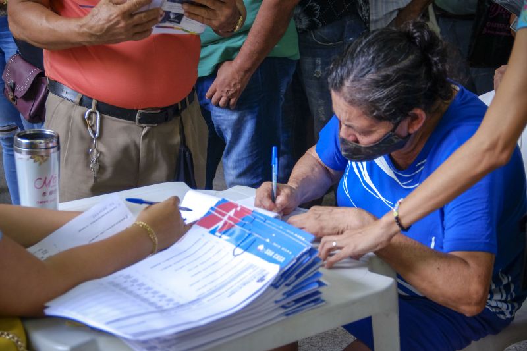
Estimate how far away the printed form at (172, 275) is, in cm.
102.8
